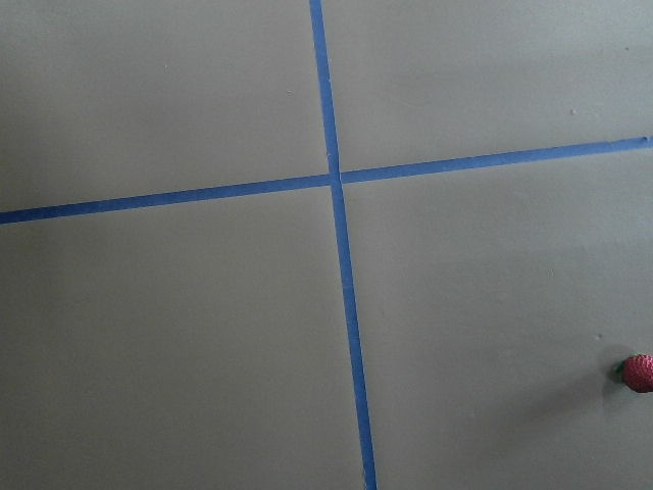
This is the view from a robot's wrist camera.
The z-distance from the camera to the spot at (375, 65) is 402 mm.
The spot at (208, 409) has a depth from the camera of 402 mm.
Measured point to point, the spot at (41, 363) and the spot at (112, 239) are 123 mm apart.
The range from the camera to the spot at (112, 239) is 405 mm.
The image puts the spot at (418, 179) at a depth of 401 mm.
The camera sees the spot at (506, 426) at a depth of 399 mm.
